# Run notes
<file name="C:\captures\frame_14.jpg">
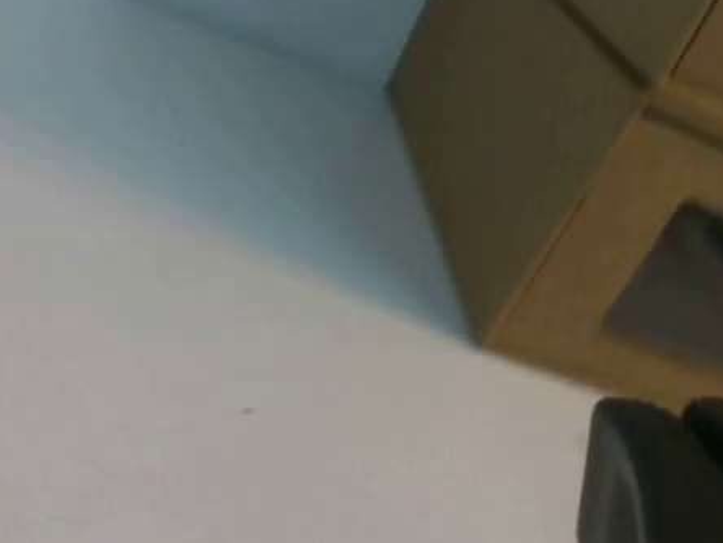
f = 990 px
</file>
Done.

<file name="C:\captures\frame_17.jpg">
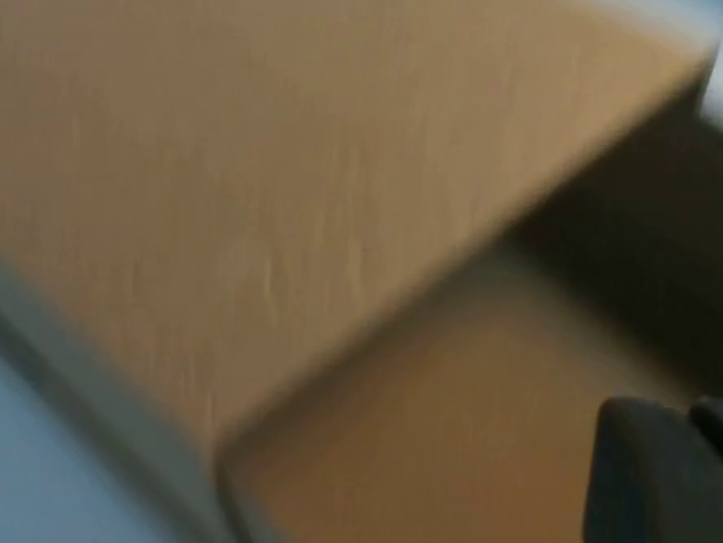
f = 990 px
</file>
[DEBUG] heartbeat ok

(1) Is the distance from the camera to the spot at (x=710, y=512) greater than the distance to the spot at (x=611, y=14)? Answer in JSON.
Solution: {"estimate": false}
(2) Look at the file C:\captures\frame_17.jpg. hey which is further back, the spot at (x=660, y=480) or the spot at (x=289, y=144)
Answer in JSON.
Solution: {"estimate": "spot at (x=289, y=144)"}
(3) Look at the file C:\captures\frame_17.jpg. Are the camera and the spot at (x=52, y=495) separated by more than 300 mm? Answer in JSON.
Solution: {"estimate": true}
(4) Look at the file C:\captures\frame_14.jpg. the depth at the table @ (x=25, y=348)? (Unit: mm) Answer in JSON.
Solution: {"estimate_mm": 324}
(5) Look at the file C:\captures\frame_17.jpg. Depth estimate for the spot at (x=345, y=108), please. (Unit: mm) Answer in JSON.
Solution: {"estimate_mm": 396}
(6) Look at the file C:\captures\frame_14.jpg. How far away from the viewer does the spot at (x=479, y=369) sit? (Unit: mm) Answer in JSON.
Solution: {"estimate_mm": 421}
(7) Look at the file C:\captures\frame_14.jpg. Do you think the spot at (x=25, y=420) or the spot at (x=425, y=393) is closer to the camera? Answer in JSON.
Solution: {"estimate": "spot at (x=25, y=420)"}
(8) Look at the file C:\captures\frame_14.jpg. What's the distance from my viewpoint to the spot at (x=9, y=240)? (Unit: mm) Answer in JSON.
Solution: {"estimate_mm": 370}
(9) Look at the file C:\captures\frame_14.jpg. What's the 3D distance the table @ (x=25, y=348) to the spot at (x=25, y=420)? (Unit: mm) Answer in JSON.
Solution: {"estimate_mm": 35}
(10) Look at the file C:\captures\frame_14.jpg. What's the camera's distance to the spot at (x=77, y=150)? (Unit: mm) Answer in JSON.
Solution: {"estimate_mm": 452}
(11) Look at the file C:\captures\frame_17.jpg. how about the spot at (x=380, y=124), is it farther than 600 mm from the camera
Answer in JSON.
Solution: {"estimate": false}
